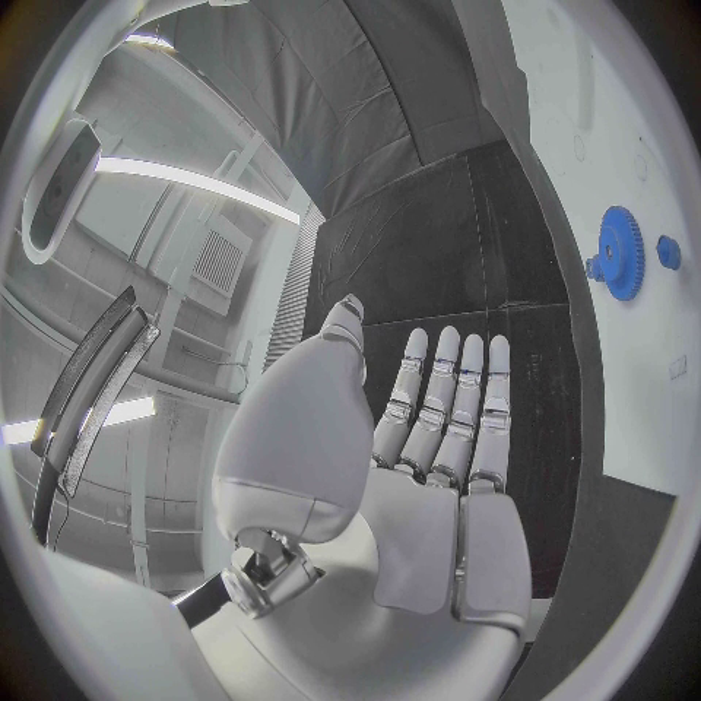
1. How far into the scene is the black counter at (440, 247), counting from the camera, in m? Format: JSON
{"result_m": 0.755}
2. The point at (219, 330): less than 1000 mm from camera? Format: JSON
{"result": false}
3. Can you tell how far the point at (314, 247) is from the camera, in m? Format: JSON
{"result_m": 1.301}
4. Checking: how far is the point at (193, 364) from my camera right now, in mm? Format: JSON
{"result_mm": 1665}
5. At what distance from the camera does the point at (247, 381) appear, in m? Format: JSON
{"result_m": 1.477}
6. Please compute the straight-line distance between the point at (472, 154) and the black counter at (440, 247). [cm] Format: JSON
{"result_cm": 50.8}
